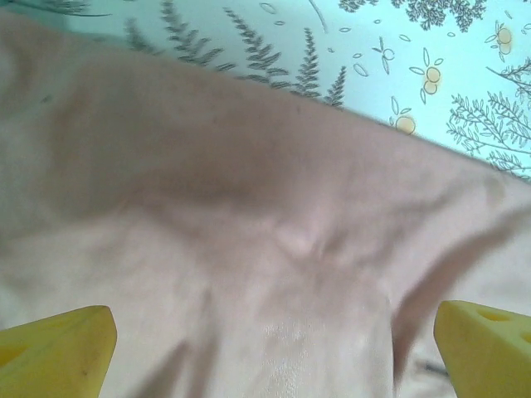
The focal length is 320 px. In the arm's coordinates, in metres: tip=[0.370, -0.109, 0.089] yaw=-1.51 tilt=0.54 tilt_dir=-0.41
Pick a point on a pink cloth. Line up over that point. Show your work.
Pink cloth: at (260, 232)
Going straight down, the gripper lands at: (235, 271)
Offset right in the image ≈ 0.013 m
Offset up in the image ≈ 0.019 m
Image right, in the arm's axes = (cos(yaw), sin(yaw)) = (cos(-1.51), sin(-1.51)) = (0.061, -0.998)
Image up, in the arm's axes = (-sin(yaw), cos(yaw)) = (0.998, 0.061)
Move = offset right · image right + offset up · image up = 0.013 · (0.061, -0.998) + 0.019 · (0.998, 0.061) = (0.020, -0.012) m
New position = tip + move = (0.370, -0.109) + (0.020, -0.012) = (0.390, -0.121) m
Length of the move = √(0.020² + (-0.012)²) = 0.023 m
Lined up already (within 0.02 m)? 0.023 ≥ 0.02, so no
